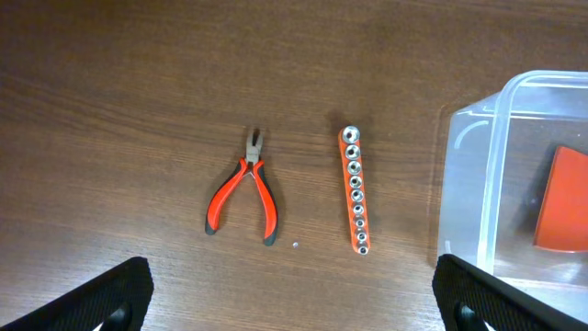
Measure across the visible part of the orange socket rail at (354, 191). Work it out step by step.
Real span ≈ 12.2 cm
Endpoints: (347, 126), (361, 254)
Span in the image = √((361 − 347)² + (254 − 126)²) = 129 px
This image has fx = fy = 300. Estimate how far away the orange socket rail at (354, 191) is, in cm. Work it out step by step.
Distance from the camera = focal length × real span / span in the image = 300 × 12.2 / 129 = 28.4 cm
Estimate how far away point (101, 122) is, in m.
0.30
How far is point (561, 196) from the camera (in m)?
0.28
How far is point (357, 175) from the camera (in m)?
0.27
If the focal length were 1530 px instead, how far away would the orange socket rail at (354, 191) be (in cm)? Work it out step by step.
Distance from the camera = focal length × real span / span in the image = 1530 × 12.2 / 129 = 144.7 cm
